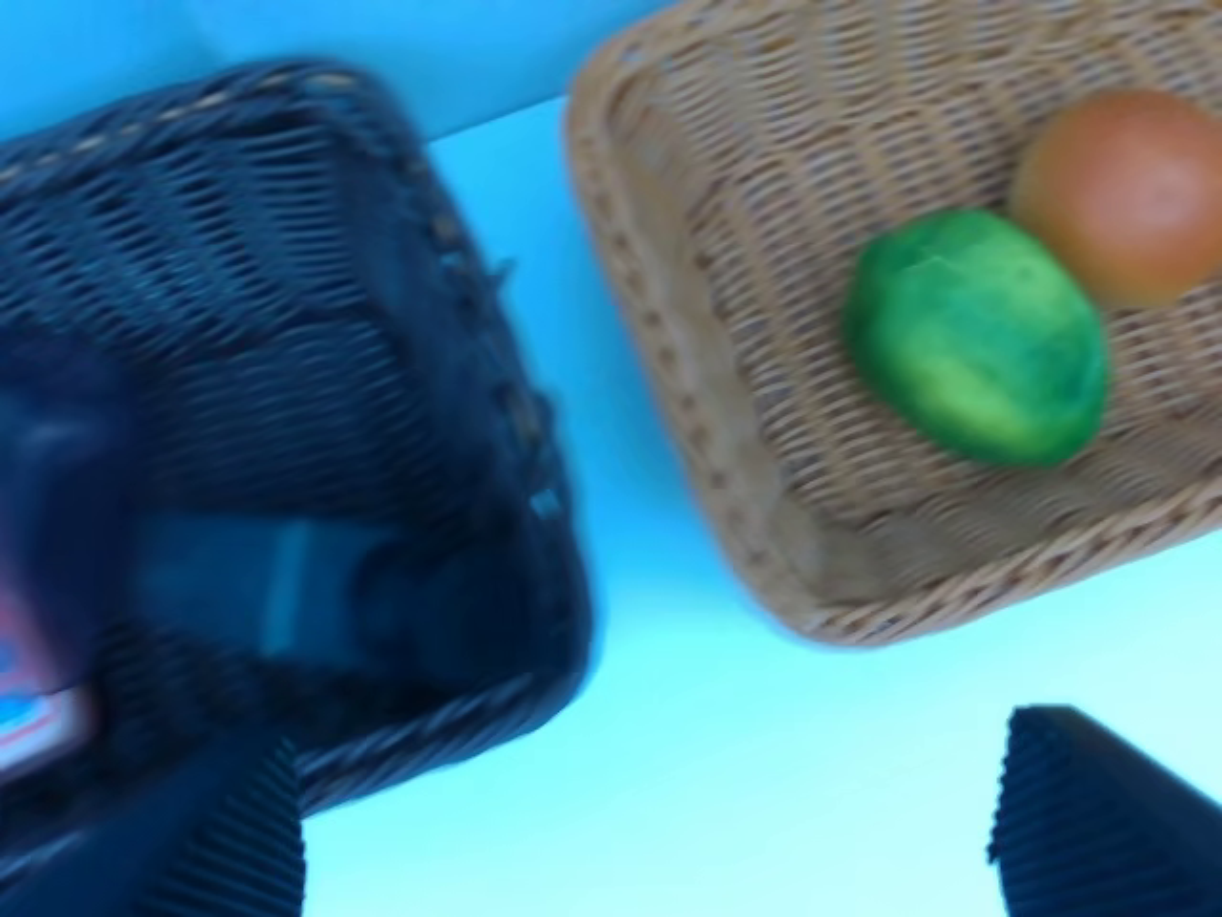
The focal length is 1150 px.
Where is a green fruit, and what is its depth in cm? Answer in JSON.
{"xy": [974, 333], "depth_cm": 32.0}
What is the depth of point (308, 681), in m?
0.374
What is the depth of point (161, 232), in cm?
36.2
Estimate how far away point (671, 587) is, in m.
0.380
